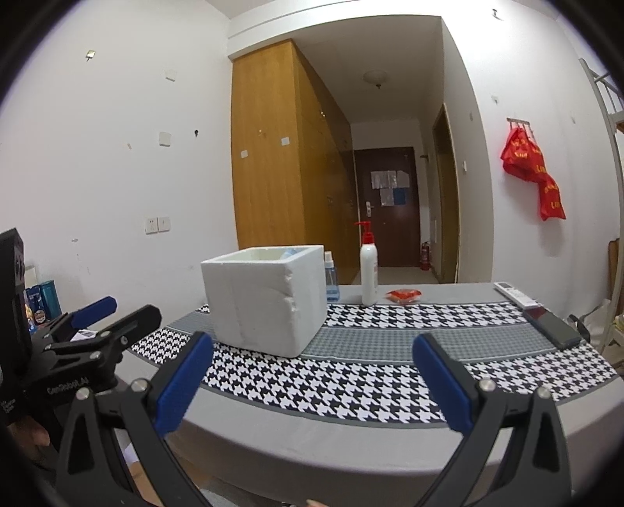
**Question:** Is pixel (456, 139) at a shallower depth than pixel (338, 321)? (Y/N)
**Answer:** N.

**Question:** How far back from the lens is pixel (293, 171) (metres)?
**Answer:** Approx. 1.60 meters.

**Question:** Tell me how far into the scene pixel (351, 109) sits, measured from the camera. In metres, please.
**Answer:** Approx. 3.07 meters.

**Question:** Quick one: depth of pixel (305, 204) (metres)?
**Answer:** Approx. 1.70 meters.

